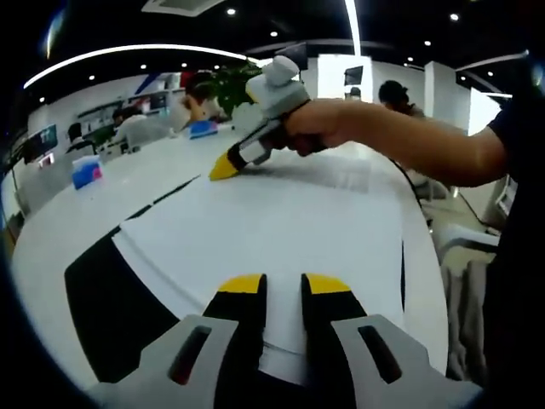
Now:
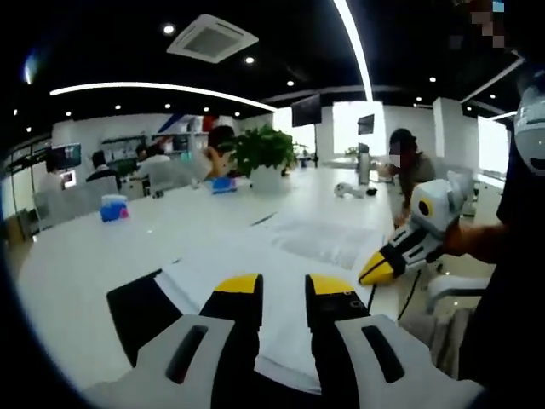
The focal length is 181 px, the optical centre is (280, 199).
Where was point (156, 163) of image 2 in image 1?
[133, 122]
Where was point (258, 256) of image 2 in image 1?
[244, 191]
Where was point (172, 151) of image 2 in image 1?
[150, 110]
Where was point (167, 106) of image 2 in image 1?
[143, 66]
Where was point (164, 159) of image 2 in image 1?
[141, 118]
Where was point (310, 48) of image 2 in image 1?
[297, 1]
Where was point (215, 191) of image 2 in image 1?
[194, 135]
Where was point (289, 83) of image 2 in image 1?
[273, 33]
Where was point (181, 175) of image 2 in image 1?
[159, 129]
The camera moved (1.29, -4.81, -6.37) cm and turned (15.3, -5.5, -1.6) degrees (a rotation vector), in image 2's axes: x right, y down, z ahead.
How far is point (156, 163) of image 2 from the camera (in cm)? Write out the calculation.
Same point in image 1: (133, 122)
Lens distortion: too large to triangulate
Estimated depth ≈ 202.1 cm
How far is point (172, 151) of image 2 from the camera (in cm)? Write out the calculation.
Same point in image 1: (150, 110)
Lens distortion: too large to triangulate
Estimated depth ≈ 391.9 cm
